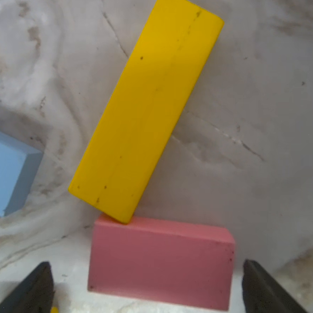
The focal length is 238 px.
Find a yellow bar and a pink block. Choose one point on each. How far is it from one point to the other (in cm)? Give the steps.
Yellow bar: at (145, 104), depth ~ 9.9 cm
Pink block: at (160, 257), depth ~ 9.9 cm
Difference in the image plane ~ 6.0 cm
Depth difference = 9.9 - 9.9 = 0.0 cm
Straight-line distance = sqrt(difference in the image plane**2 + depth difference**2) = sqrt(6.0**2 + 0.0**2) = 6.0 cm
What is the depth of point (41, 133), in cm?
11.7
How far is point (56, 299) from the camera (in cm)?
11.6
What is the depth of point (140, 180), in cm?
10.0
